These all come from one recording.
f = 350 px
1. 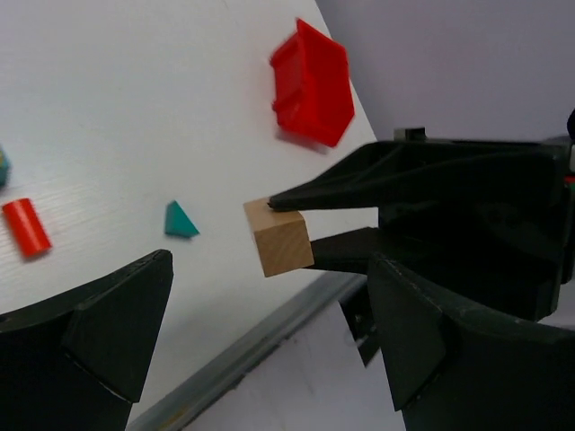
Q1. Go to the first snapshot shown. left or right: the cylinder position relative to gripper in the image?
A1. left

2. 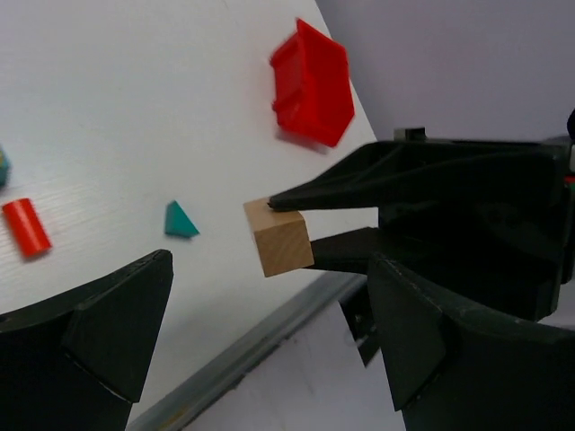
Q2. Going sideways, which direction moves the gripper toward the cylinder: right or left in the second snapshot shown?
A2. left

